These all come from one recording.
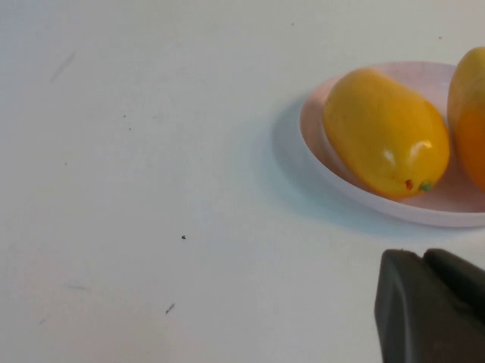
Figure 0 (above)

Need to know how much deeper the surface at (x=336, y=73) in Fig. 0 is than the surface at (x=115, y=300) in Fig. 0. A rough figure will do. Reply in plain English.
Estimated 177 mm.
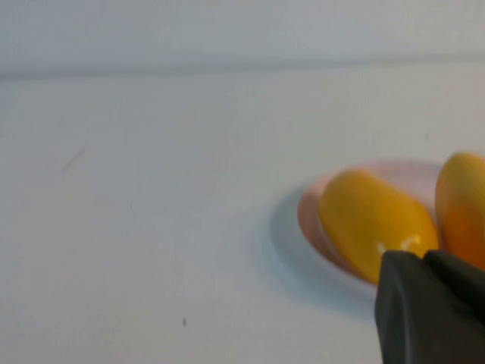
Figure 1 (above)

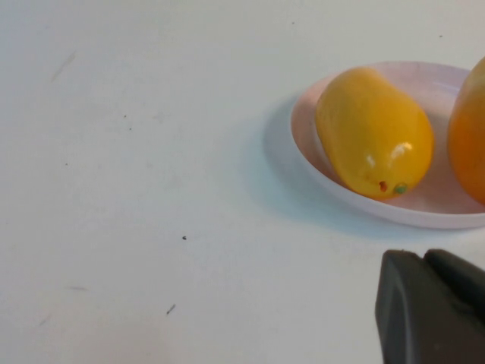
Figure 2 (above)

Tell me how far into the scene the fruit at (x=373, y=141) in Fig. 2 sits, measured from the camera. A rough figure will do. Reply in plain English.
Depth: 276 mm.
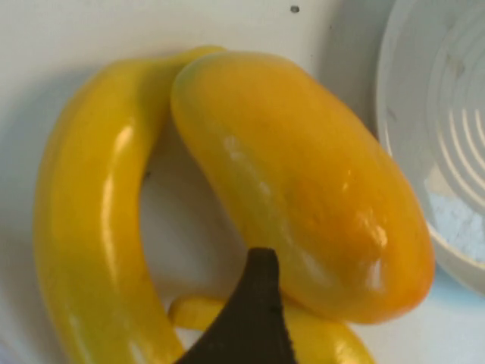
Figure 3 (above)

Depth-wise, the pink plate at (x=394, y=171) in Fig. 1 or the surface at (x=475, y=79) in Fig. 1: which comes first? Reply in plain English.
The closer one is the pink plate at (x=394, y=171) in Fig. 1.
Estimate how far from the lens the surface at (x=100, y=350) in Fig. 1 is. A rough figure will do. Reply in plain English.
It's 276 mm away.
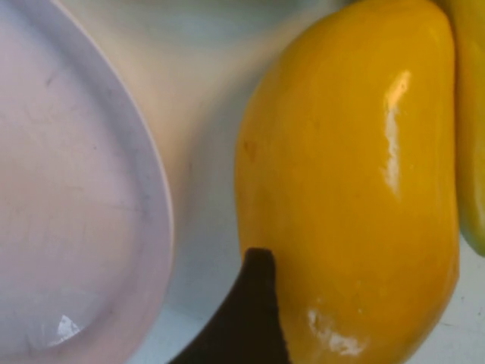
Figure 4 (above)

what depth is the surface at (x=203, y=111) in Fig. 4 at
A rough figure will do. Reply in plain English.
153 mm or so.
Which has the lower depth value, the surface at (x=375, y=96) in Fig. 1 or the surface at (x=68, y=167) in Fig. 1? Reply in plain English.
That would be the surface at (x=68, y=167) in Fig. 1.
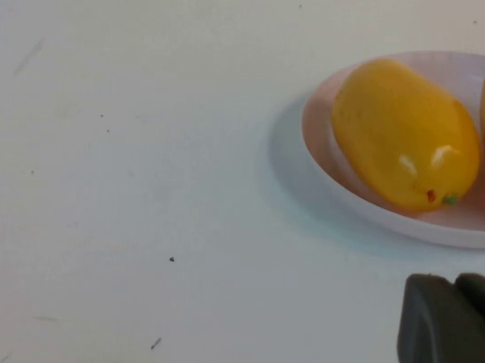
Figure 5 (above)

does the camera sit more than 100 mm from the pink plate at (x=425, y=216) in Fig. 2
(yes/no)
yes
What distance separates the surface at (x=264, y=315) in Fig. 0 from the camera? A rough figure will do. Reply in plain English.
Depth: 242 mm.
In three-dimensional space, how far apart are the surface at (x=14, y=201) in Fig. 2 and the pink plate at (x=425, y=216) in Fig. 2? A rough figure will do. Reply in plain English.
About 266 mm, straight-line.
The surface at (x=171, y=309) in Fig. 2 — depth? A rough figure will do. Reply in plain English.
Roughly 246 mm from the viewpoint.
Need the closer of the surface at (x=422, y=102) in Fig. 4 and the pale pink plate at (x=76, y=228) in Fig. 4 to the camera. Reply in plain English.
The nearer one is the surface at (x=422, y=102) in Fig. 4.
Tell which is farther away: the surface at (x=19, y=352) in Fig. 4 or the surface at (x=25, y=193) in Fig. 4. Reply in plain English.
That would be the surface at (x=19, y=352) in Fig. 4.
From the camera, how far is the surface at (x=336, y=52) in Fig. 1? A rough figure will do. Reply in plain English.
About 723 mm.
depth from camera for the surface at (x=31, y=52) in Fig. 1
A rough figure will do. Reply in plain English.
Maybe 700 mm.
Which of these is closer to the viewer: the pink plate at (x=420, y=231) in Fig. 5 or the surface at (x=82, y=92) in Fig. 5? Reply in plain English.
The pink plate at (x=420, y=231) in Fig. 5 is nearer the lens.
